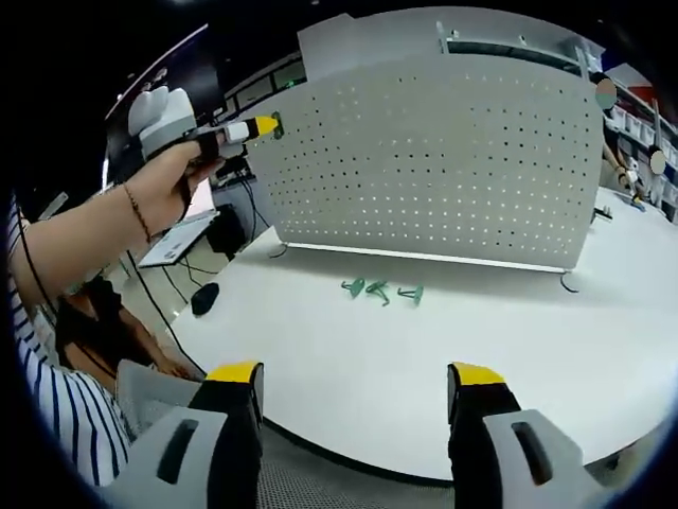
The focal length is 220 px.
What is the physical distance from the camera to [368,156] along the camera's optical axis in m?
0.36

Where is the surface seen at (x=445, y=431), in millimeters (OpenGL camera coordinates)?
(104, -190, -180)

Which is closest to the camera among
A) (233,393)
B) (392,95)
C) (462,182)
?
(233,393)

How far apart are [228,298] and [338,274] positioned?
26.7cm

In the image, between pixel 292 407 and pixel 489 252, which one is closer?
pixel 292 407

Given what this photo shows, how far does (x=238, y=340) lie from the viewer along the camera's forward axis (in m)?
0.35

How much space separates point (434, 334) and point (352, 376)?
130 millimetres

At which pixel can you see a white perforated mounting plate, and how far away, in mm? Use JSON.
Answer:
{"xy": [445, 159], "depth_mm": 304}

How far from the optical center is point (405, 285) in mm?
386

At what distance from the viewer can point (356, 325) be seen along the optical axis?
339mm

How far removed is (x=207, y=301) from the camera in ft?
1.44

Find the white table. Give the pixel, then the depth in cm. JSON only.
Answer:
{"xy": [424, 361], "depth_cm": 26.4}

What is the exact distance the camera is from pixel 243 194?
2313mm

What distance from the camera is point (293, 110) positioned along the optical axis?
347 mm

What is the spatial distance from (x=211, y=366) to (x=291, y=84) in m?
4.27

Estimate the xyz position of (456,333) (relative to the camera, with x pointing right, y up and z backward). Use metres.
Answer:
(0.148, -0.104, -0.284)

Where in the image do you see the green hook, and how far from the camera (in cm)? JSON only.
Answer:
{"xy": [278, 124], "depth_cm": 26.1}

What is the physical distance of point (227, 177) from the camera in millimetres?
2535

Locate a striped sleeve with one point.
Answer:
(58,392)

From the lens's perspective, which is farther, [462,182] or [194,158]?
[462,182]

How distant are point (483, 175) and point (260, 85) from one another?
4.67 metres
